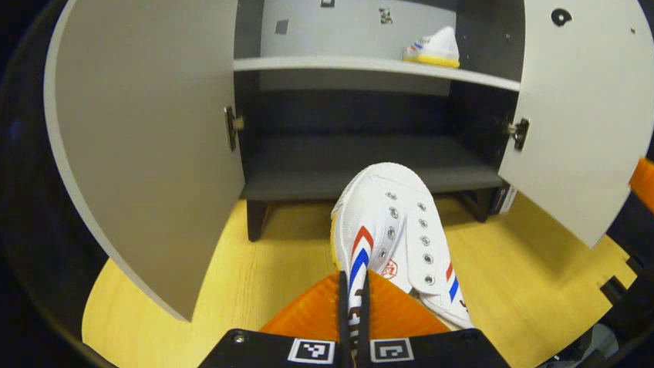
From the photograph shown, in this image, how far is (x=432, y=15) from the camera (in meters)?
0.448

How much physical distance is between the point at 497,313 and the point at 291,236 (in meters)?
0.366

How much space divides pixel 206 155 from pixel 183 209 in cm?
6.7

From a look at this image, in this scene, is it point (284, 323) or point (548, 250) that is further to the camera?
point (548, 250)

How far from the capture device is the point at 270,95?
508 mm

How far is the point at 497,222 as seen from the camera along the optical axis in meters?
0.451

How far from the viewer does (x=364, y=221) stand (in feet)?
0.516

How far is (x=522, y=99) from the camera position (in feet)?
1.001

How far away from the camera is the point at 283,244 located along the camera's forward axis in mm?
394

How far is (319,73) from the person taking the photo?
49.1cm

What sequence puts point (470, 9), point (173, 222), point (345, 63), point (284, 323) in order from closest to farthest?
1. point (284, 323)
2. point (173, 222)
3. point (345, 63)
4. point (470, 9)

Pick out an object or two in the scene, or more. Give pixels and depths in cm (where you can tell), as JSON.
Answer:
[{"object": "white sneaker", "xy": [392, 234]}, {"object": "wooden floor", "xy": [208, 288], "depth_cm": 30.5}, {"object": "bottom shelf", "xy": [324, 169], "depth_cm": 38.2}, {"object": "shoe cabinet", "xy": [360, 160], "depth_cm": 42.1}]

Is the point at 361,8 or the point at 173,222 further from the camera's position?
the point at 361,8

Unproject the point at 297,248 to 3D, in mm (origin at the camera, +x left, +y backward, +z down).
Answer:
(50, -388, 120)

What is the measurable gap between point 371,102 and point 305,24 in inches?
10.69

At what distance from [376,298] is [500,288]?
1.105 feet

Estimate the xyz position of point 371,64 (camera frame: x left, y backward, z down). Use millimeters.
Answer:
(-53, -275, -172)

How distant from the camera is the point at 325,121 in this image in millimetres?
565
